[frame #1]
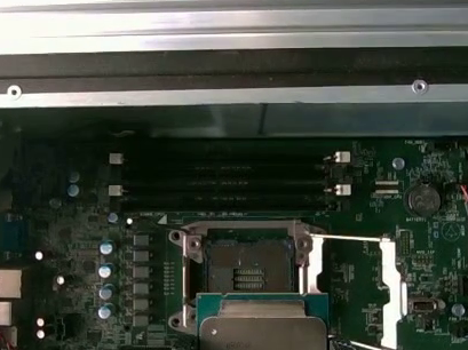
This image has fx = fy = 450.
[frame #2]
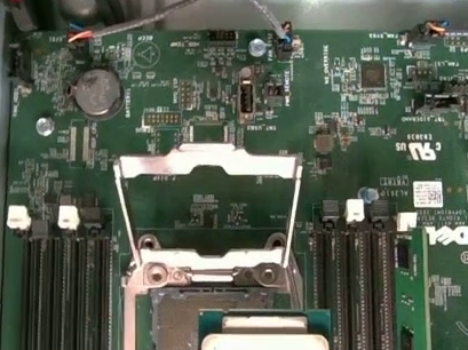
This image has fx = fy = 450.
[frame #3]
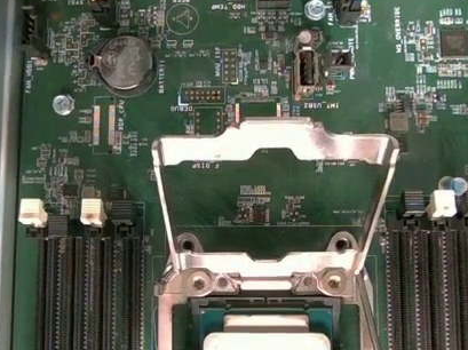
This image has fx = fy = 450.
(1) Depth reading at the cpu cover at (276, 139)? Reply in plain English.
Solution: Roughly 4.3 inches from the viewpoint.
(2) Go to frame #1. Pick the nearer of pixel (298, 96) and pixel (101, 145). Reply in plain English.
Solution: Looks like pixel (298, 96).
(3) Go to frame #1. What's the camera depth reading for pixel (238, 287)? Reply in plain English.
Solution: Somewhere near 11.5 inches.
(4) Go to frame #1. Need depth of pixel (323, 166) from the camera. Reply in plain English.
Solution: About 11.5 inches.
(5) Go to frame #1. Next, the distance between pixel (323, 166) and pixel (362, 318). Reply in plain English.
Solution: About 4.0 inches.
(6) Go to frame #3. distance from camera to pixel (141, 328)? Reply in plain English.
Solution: The camera is 6.2 inches from pixel (141, 328).
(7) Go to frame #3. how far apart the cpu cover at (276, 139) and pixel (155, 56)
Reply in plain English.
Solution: Approximately 3.2 inches.
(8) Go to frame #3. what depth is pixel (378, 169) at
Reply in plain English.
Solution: It's 6.5 inches away.
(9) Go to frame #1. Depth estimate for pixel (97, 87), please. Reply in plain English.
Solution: About 6.0 inches from the camera.
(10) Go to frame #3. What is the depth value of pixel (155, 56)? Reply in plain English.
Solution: I'd say 6.7 inches.
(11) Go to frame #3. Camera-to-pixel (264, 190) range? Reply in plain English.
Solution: It's roughly 6.5 inches from the lens.
